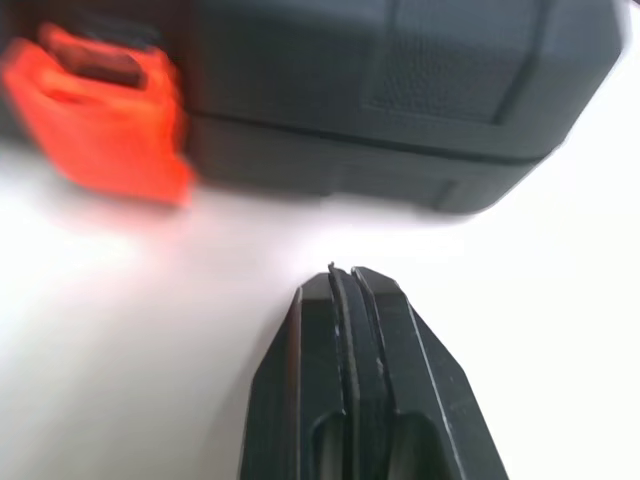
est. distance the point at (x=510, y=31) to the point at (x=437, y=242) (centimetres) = 5.6
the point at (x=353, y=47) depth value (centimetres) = 7.4
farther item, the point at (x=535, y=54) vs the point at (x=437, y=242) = point at (x=437, y=242)
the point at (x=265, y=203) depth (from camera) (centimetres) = 10.9
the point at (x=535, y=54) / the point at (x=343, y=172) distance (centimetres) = 4.9
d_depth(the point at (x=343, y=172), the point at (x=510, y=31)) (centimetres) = 2.7
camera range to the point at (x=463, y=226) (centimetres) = 11.7
